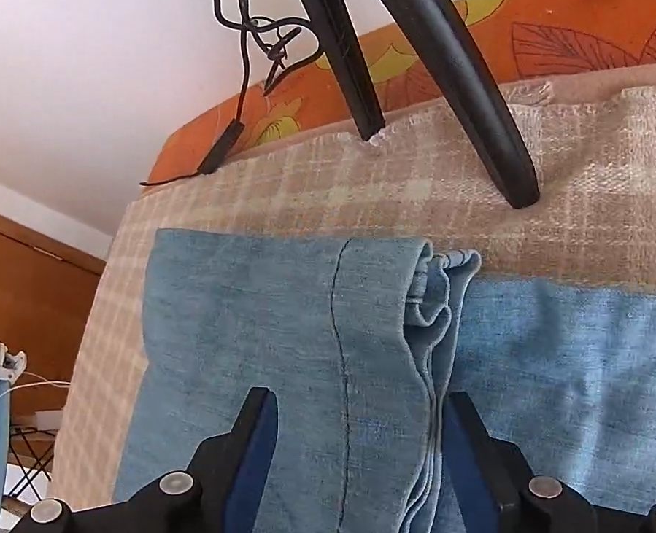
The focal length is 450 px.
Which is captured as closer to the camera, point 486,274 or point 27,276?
point 486,274

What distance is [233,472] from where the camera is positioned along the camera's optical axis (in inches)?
3.09

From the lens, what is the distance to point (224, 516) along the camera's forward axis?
0.068m

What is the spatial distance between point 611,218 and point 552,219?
0.020 meters

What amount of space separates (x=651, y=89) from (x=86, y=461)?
480 mm

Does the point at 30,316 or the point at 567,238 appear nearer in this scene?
the point at 567,238

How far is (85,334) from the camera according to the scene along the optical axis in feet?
1.491

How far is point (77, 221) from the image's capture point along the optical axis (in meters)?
1.334

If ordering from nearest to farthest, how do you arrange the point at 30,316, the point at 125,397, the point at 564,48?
1. the point at 564,48
2. the point at 125,397
3. the point at 30,316

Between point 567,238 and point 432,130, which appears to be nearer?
point 567,238

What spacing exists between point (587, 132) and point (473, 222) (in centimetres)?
5.2

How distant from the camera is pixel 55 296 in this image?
1270 mm

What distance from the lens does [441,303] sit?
0.130 meters

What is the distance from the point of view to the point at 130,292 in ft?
1.225

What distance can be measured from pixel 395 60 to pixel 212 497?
0.233 metres

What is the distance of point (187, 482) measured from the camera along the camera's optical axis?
73mm

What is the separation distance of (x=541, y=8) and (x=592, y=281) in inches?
5.62

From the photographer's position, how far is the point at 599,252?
0.375ft

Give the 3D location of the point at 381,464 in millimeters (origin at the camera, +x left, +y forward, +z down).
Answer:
(-16, 127, 60)

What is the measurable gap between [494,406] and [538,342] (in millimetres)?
22

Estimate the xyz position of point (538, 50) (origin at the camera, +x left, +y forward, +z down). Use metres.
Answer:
(-0.090, 0.164, -0.095)

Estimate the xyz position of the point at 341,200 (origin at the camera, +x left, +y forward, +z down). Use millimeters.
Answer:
(-6, 204, -30)

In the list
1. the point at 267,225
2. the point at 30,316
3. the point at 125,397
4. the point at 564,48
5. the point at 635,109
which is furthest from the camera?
the point at 30,316
